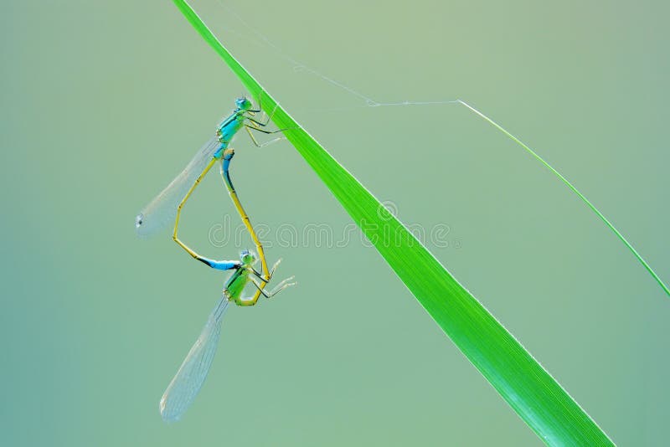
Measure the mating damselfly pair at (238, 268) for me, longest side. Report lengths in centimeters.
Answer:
4.2 cm
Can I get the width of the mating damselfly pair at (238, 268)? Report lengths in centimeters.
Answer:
1.9 cm
